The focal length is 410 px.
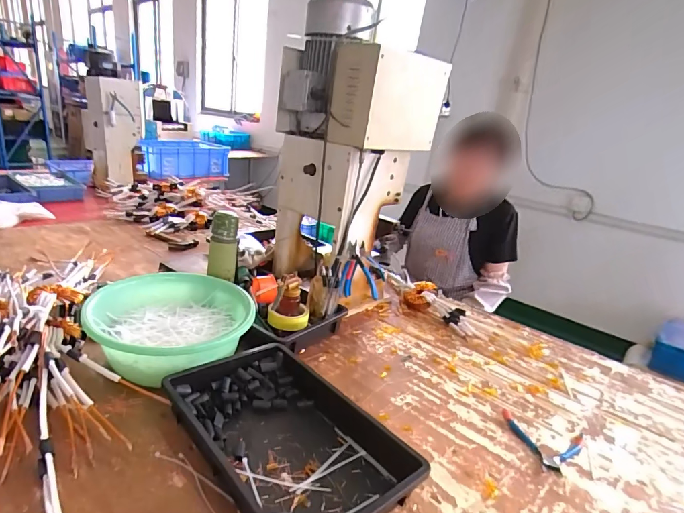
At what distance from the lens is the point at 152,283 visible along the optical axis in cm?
84.7

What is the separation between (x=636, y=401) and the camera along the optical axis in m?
0.92

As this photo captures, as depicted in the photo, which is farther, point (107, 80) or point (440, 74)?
point (107, 80)

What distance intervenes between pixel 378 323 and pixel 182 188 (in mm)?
1057

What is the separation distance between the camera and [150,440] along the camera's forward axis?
576 millimetres

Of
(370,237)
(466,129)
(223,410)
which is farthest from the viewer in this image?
(466,129)

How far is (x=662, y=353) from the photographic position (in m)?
2.26

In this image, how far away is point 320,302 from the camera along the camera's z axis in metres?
0.94

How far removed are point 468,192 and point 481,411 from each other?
0.87 metres

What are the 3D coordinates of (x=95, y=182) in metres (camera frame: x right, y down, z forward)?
(-1.228, -0.371, 1.910)

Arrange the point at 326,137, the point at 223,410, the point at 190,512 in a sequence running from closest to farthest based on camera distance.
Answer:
1. the point at 190,512
2. the point at 223,410
3. the point at 326,137

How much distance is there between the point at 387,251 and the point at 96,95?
144.6cm

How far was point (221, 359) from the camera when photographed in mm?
705

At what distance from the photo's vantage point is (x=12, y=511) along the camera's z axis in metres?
0.42

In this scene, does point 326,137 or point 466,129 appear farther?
point 466,129

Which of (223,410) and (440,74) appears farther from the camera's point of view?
(440,74)

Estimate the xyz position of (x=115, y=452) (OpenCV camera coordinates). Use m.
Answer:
(-0.333, 0.290, 0.540)

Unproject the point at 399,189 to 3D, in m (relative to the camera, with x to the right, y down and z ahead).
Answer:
(0.146, -0.174, 1.127)

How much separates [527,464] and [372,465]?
264 mm

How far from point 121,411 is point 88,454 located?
0.07m

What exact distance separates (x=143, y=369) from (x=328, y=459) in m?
0.34

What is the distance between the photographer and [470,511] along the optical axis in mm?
577

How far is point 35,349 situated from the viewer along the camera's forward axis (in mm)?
596
